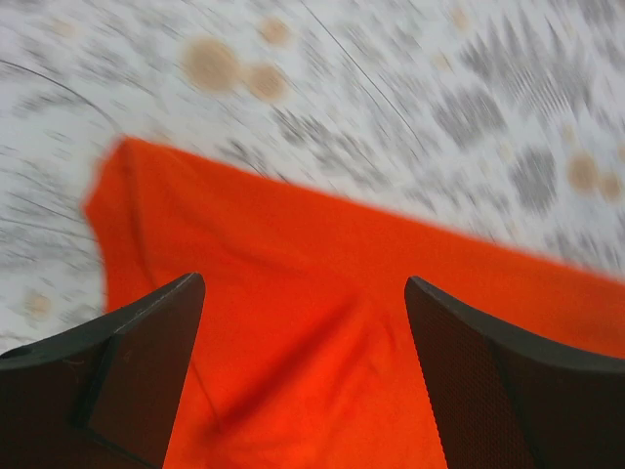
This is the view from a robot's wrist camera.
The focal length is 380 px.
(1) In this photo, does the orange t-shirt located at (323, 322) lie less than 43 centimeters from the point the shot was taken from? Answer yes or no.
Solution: yes
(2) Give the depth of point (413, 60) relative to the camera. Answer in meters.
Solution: Approximately 0.316 meters.
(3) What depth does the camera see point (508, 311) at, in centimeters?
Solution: 34.4 centimeters.
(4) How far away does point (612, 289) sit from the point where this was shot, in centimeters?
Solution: Depth: 38.2 centimeters.
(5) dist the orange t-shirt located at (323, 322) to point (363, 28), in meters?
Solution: About 0.234 meters apart.
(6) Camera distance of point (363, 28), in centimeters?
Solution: Approximately 30.3 centimeters.
